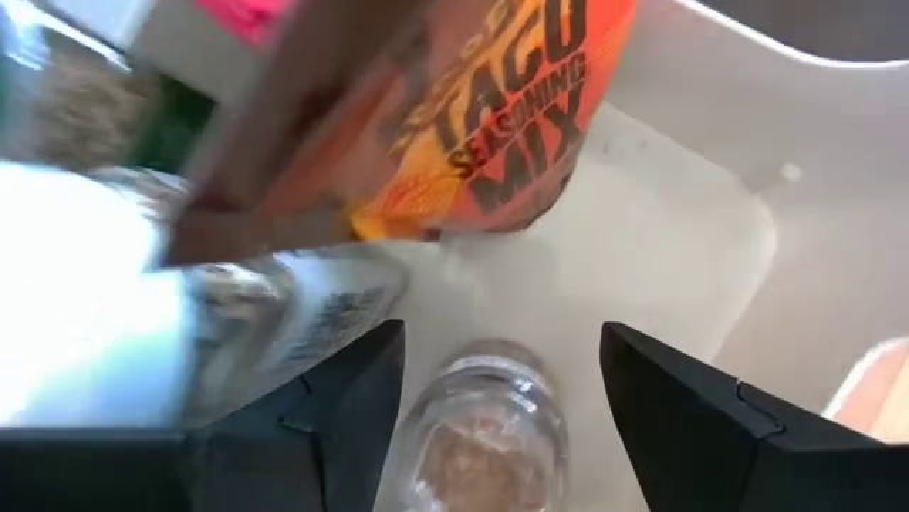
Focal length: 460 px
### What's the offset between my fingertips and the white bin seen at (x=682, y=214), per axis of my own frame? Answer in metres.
Right: 0.062 m, up: 0.019 m, forward: 0.049 m.

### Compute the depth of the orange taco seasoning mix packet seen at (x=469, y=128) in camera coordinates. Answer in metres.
0.081 m.

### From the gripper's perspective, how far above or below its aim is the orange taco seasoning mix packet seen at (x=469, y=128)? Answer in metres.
Up: 0.050 m.

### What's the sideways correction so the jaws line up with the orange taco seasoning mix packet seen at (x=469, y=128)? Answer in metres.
Left: 0.008 m.

